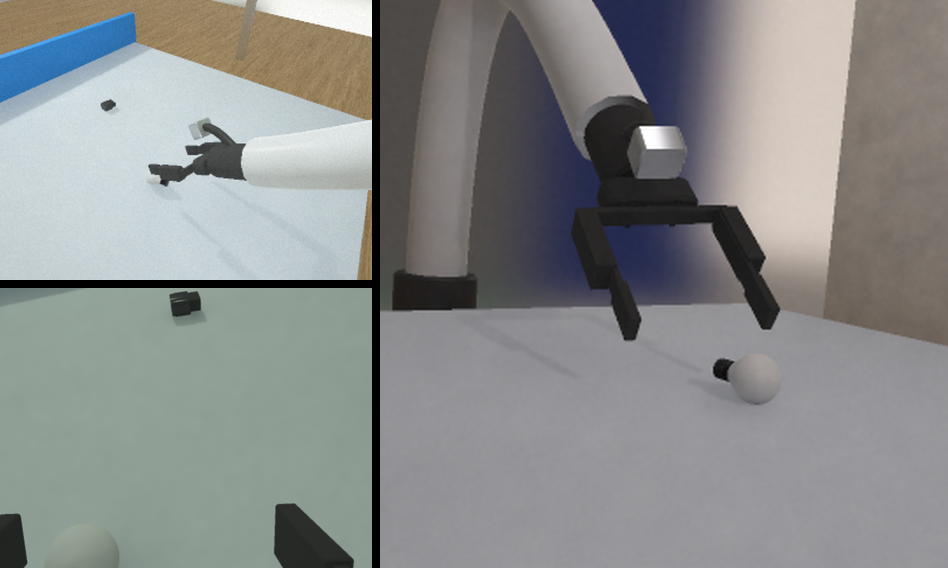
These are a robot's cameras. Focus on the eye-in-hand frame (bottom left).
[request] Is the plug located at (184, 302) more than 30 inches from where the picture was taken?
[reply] No.
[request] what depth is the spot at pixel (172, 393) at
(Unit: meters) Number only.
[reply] 0.232
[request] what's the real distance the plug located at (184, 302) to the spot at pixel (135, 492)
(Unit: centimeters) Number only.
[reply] 22.8
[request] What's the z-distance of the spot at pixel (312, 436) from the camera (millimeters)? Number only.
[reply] 188
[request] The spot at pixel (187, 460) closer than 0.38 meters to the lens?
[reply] Yes.
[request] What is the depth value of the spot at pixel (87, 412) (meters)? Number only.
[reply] 0.224
